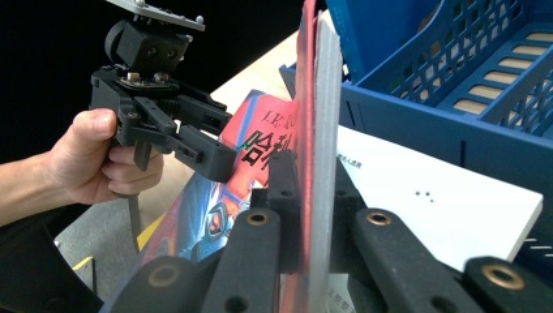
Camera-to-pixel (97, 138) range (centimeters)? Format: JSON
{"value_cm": 20.6}
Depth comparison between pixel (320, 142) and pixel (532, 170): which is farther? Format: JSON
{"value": "pixel (532, 170)"}
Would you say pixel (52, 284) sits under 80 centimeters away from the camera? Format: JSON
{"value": true}
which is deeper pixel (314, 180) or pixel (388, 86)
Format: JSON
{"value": "pixel (388, 86)"}
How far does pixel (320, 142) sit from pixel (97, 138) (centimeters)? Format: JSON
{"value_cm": 19.7}
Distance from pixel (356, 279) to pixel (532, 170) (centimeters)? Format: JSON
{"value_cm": 10.8}
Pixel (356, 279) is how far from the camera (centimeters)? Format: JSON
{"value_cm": 7.6}
